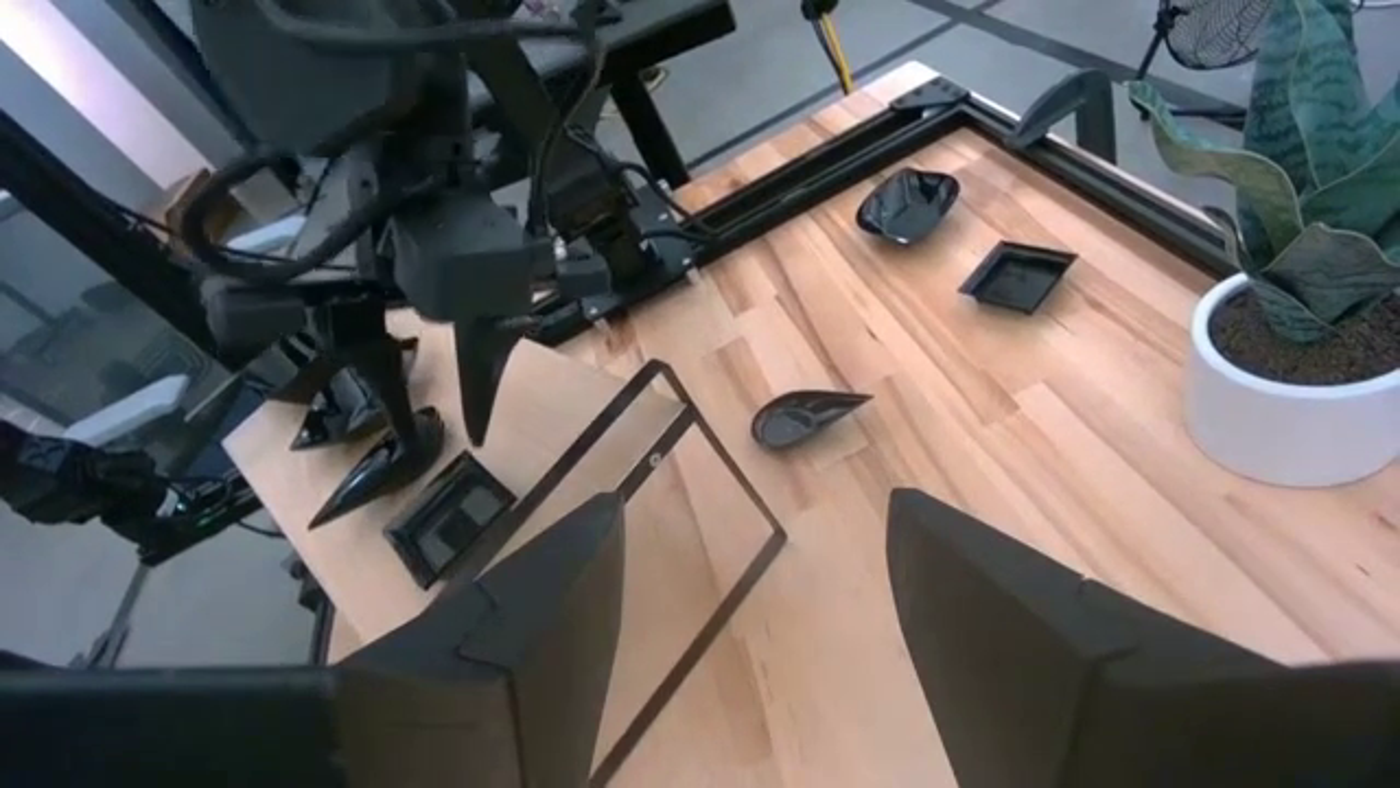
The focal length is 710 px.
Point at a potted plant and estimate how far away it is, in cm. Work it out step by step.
Location: (1296, 325)
Edge pixels: (1259, 57), (1332, 484)
Span in the image = √((1332 - 1259)² + (484 - 57)²) = 433 px
True span ≈ 21.0 cm
Distance = focal length · true span / span in the image = 710 · 21.0 / 433 = 34.4 cm
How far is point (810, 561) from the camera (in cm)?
45.3
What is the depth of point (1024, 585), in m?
0.073
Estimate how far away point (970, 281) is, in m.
0.543
